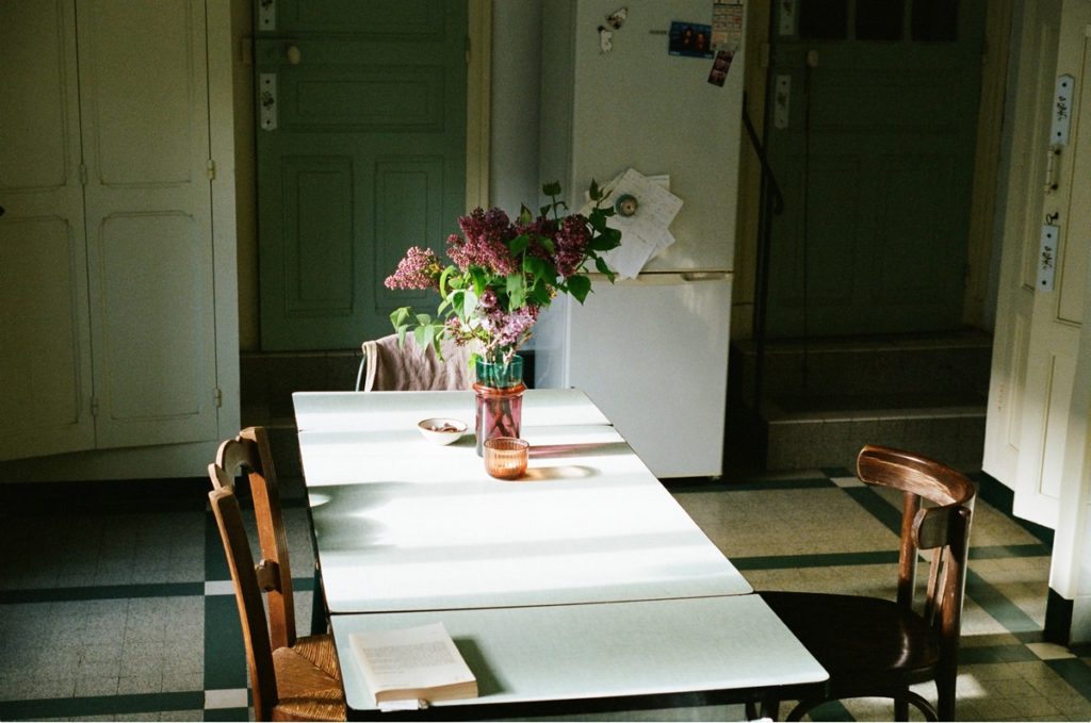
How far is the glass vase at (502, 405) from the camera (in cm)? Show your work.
Opposite edges: (478, 355), (481, 456)
Real span: about 22.4 cm
Apparent span = sqrt((481 - 478)^2 + (456 - 355)^2) = 101 px
Focal length: about 1360 px
Distance = focal length * real span / apparent span = 1360 * 22.4 / 101 = 301.6 cm
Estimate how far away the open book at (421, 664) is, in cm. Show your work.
Opposite edges: (362, 675), (467, 663)
Real span: about 16.2 cm
Apparent span = sqrt((467 - 362)^2 + (675 - 663)^2) = 106 px
Distance = focal length * real span / apparent span = 1360 * 16.2 / 106 = 207.8 cm
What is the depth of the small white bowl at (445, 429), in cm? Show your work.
Opposite edges: (418, 428), (467, 430)
Real span: about 11.4 cm
Apparent span = sqrt((467 - 418)^2 + (430 - 428)^2) = 49 px
Distance = focal length * real span / apparent span = 1360 * 11.4 / 49 = 316.4 cm
